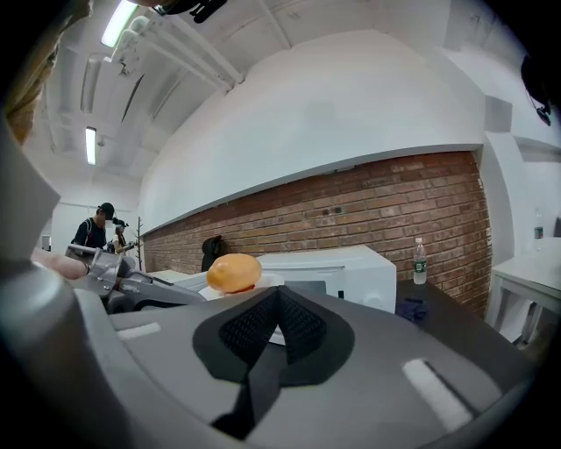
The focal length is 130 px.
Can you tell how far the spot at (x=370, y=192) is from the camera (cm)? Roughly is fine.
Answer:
approx. 64 cm
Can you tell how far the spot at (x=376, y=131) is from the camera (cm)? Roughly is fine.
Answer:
approx. 51 cm
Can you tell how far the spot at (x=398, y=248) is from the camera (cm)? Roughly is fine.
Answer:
approx. 56 cm
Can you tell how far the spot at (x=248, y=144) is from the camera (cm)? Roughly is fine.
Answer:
approx. 87 cm
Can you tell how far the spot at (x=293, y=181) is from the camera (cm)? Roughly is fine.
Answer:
approx. 80 cm
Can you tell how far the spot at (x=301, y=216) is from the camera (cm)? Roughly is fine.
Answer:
approx. 81 cm
